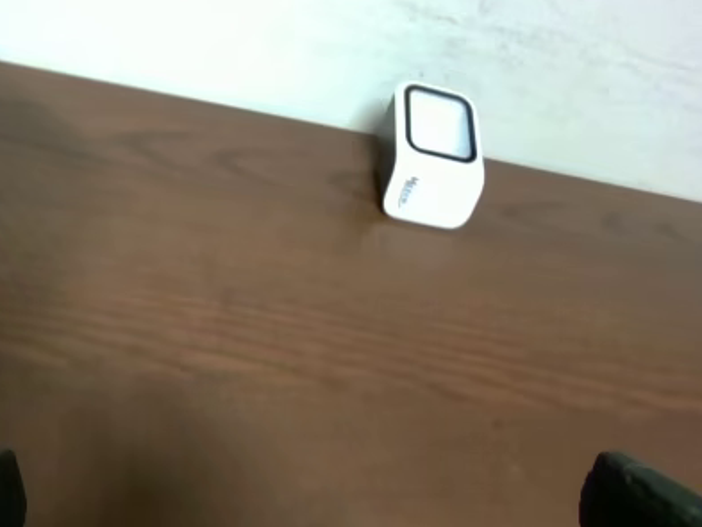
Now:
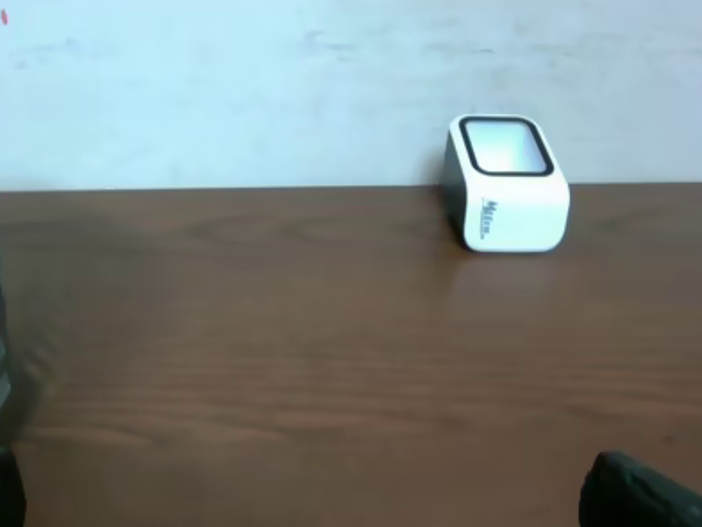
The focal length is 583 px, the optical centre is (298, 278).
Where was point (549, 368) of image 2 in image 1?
[423, 345]
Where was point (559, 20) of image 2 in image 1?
[522, 7]
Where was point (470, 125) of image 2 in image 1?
[414, 94]
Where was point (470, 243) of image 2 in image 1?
[387, 209]
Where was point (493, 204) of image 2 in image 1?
[415, 179]
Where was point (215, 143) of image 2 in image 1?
[165, 47]
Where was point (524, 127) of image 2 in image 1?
[461, 107]
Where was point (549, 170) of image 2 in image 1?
[472, 157]
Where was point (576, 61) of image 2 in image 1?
[525, 49]
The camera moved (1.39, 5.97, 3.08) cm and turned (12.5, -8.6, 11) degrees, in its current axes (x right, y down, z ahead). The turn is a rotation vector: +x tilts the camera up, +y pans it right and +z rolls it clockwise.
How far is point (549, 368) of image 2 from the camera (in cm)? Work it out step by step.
Match in image 1: (423, 345)
Lens distortion: small
With the camera's turn undone = (423, 345) rotated by (-12.5, 8.6, -11) degrees = (551, 448)
Parallax in y = 448 - 368 = 80 px
Pixels from centre = 448 - 278 = 170 px
Depth = (focal length · move down - pixels from centre · move ahead) / parallax = (583 · 5.97 - 170 · 3.08) / 80 = (3480.51 - 523.6) / 80 = 2956.91 / 80 = 37.0 cm
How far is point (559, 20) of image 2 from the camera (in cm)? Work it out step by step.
Match in image 1: (522, 7)
Lens distortion: small
With the camera's turn undone = (522, 7) rotated by (-12.5, 8.6, -11) degrees = (561, 93)
Parallax in y = 93 - 20 = 73 px
Pixels from centre = 93 - 278 = -185 px
Depth = (focal length · move down - pixels from centre · move ahead) / parallax = (583 · 5.97 - (-185) · 3.08) / 73 = (3480.51 - (-569.8)) / 73 = 4050.31 / 73 = 55.5 cm
